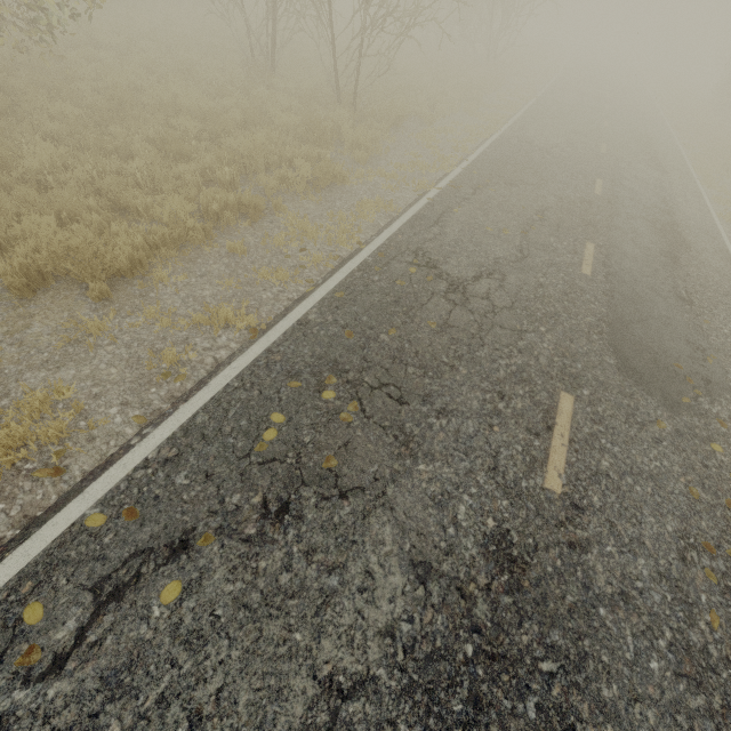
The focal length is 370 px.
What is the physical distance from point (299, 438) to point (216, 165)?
6628 mm

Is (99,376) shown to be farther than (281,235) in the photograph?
No

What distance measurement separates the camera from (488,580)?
10.1ft

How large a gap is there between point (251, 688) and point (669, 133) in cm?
2780

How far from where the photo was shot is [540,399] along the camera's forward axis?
4586 millimetres

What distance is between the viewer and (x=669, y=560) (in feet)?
11.5

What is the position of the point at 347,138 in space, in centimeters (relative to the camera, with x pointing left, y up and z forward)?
(50, 643, 1036)

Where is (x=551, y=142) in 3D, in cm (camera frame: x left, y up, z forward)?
(-672, 809, 1323)

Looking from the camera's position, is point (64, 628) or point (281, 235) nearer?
point (64, 628)

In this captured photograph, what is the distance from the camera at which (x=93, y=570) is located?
272 centimetres

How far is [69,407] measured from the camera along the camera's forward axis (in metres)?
3.72

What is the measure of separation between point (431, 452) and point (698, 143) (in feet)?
86.3

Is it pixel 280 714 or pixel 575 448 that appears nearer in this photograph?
pixel 280 714

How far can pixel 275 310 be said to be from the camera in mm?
5152

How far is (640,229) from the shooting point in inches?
358

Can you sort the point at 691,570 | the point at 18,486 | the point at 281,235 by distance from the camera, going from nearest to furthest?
the point at 18,486
the point at 691,570
the point at 281,235

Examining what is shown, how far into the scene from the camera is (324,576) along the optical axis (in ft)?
9.53

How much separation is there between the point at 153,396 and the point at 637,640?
197 inches

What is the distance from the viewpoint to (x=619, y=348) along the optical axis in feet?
18.4

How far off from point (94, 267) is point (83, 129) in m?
5.03

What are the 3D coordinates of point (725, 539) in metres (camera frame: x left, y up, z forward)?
(-3.73, -1.80, 3.78)

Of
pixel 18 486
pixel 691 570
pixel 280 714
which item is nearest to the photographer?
pixel 280 714
